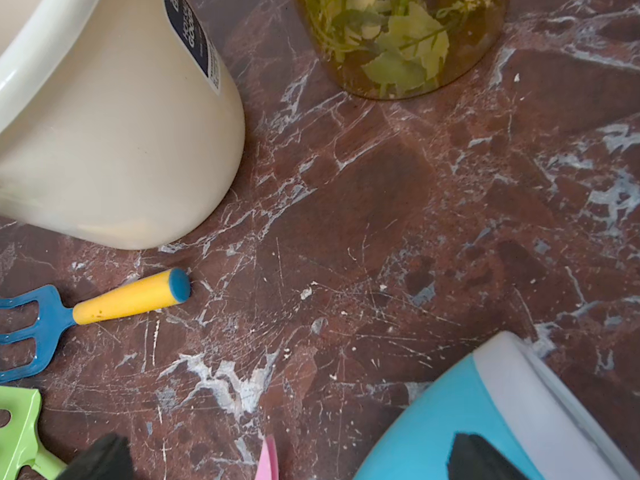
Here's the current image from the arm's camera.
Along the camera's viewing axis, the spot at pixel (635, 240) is 23 cm out.
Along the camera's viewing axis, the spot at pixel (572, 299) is 23 cm out.
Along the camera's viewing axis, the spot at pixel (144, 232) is 26 cm out.
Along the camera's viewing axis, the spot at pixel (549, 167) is 25 cm out.
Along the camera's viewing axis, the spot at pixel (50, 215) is 21 cm out.
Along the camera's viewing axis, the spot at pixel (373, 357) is 24 cm out.
